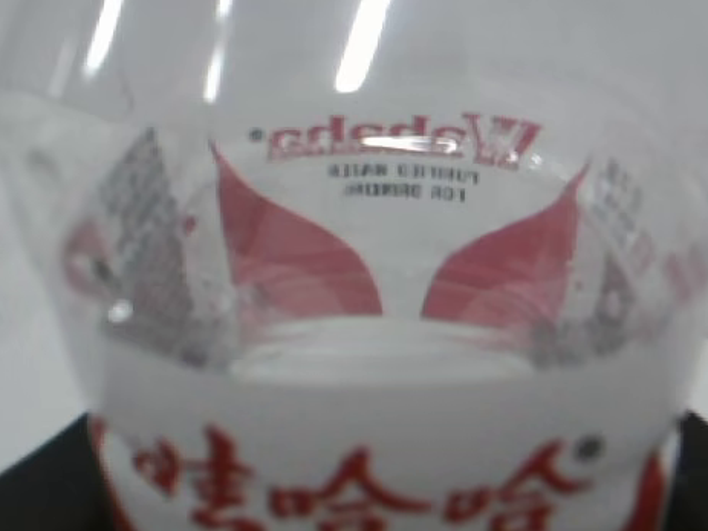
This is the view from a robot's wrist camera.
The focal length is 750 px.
camera range to the point at (x=653, y=472) (inches):
3.0
estimated depth of the point at (x=3, y=495) (inches):
3.0
the point at (x=121, y=513) z distance from camera (inches):
3.0
the point at (x=673, y=459) distance from viewpoint (inches):
3.0
the point at (x=80, y=513) camera range (inches):
2.9
